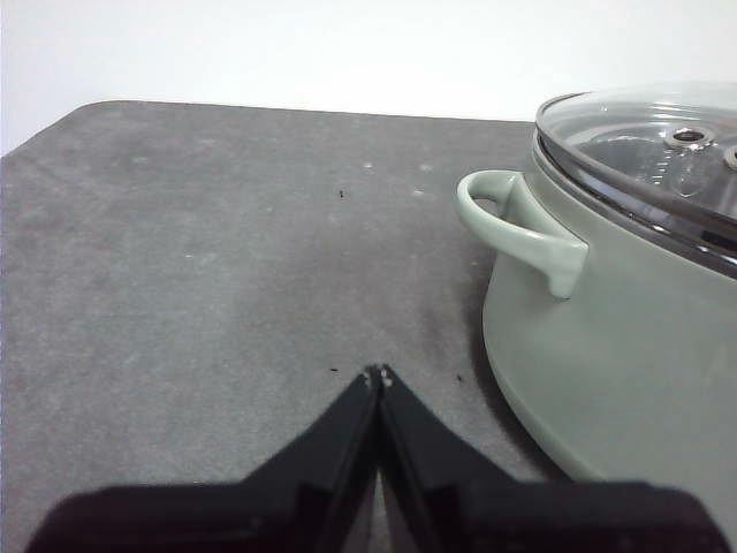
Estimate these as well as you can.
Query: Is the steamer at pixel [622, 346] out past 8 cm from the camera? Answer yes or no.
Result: yes
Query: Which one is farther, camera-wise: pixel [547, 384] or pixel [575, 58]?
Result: pixel [575, 58]
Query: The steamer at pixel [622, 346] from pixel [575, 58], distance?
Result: around 64.7 cm
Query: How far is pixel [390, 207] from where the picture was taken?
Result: around 49.0 cm
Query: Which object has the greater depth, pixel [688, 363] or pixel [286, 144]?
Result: pixel [286, 144]
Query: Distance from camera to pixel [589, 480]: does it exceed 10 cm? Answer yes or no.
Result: yes
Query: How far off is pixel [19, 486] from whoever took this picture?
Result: around 23.2 cm
